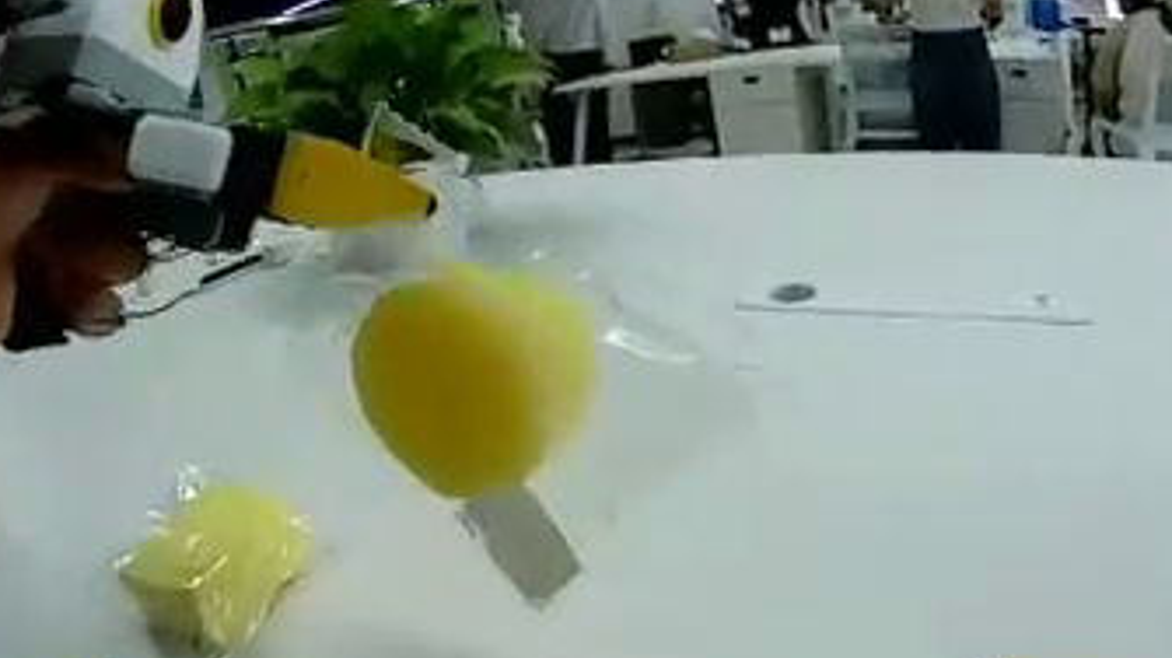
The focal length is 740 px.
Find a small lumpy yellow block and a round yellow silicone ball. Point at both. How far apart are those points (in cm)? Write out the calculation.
Small lumpy yellow block: pixel (222, 561), depth ~ 33.6 cm
Round yellow silicone ball: pixel (474, 376), depth ~ 20.9 cm
Gap across the image ~ 17.1 cm
Depth gap = 33.6 - 20.9 = 12.7 cm
Distance = sqrt(gap across the image**2 + depth gap**2) = sqrt(17.1**2 + 12.7**2) = 21.3 cm
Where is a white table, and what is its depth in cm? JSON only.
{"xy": [1061, 516], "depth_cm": 28.8}
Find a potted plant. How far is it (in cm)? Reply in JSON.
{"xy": [418, 78], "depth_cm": 74.2}
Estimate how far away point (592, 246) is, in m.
0.849
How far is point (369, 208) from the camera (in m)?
0.223
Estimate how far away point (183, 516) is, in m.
0.378
